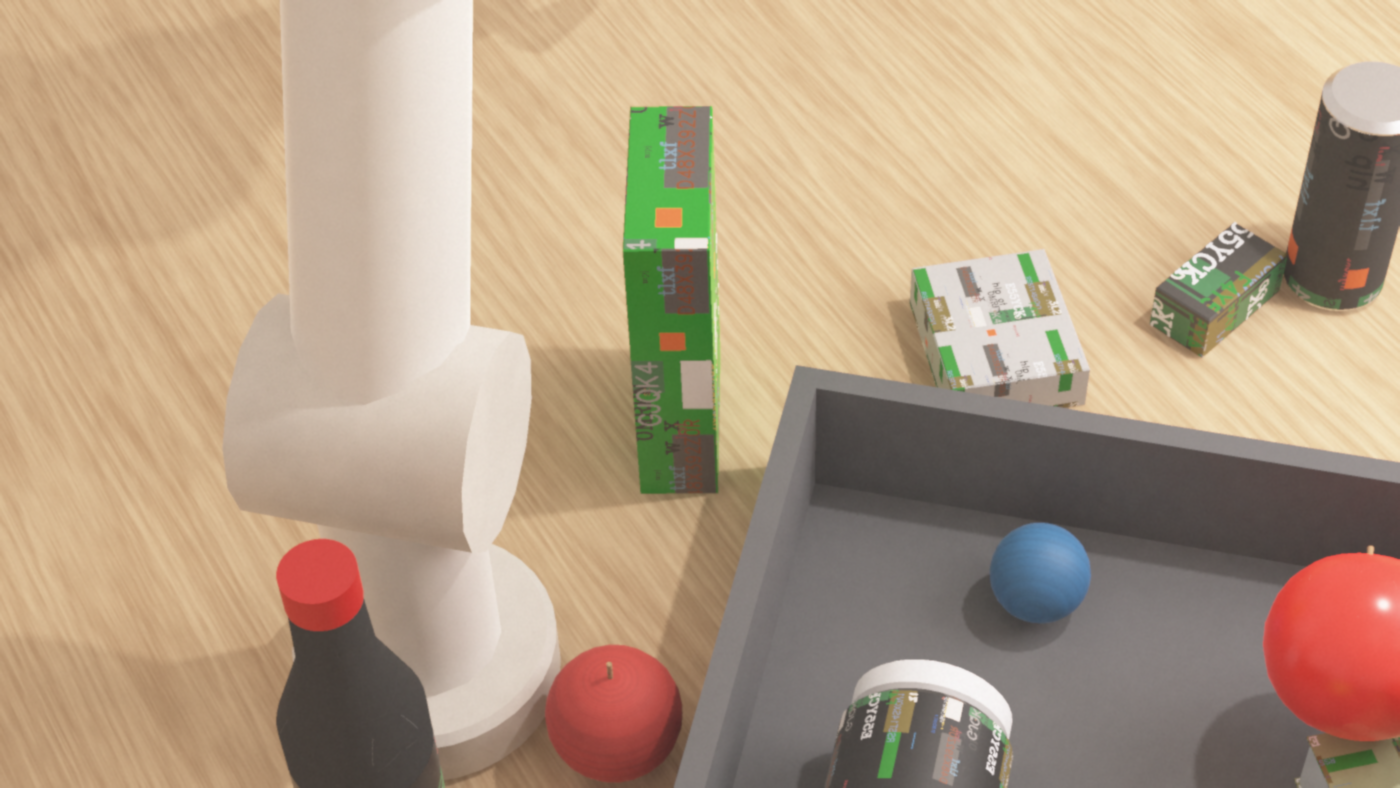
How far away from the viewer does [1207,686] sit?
1.106m

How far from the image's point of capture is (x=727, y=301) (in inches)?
50.38

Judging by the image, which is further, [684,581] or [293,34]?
[684,581]

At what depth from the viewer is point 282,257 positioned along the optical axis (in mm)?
1311

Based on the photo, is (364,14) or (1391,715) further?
(1391,715)

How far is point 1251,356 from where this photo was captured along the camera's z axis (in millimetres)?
1243

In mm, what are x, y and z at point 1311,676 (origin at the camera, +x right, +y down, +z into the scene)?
(257, 119, 1004)

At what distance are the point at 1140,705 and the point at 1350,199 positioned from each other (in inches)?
11.34

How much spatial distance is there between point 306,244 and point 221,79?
1.716 ft

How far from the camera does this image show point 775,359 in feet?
4.105

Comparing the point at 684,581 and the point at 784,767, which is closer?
the point at 784,767

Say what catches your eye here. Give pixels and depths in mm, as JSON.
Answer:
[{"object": "box", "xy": [673, 297], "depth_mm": 1085}, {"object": "ball", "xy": [1040, 573], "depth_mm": 1099}]

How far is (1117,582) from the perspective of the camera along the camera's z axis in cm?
114.6

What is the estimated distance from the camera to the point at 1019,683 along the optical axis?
3.641ft

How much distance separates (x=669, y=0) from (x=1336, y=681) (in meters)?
0.640

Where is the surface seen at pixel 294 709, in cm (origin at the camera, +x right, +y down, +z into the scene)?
(-15.7, 12.2, 92.4)

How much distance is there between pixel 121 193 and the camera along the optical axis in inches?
53.06

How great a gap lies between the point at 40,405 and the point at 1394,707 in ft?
2.269
